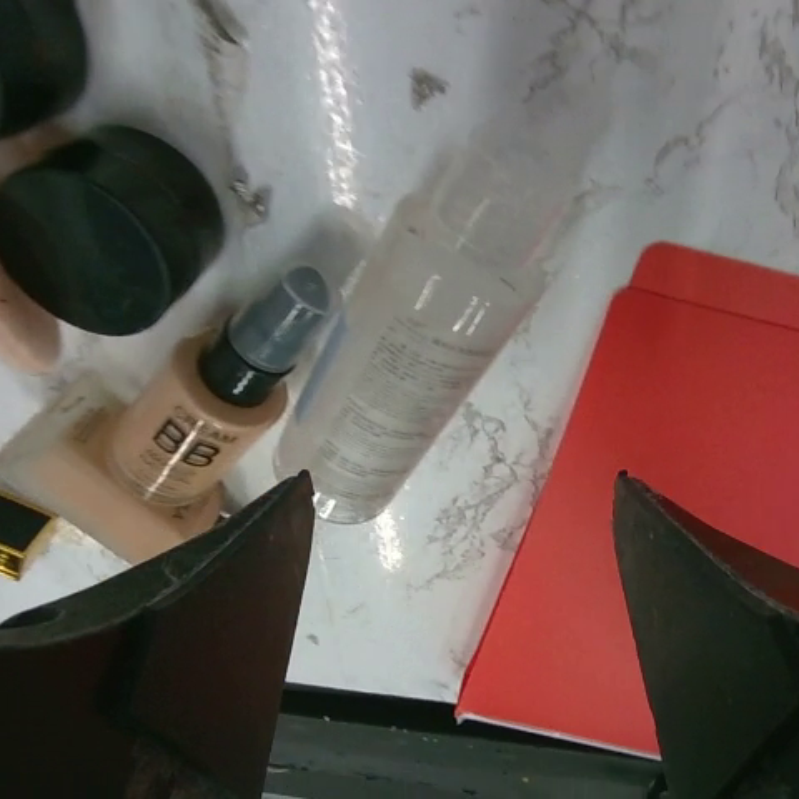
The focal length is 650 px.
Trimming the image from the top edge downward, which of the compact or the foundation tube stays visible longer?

the foundation tube

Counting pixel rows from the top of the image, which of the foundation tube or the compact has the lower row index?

the compact

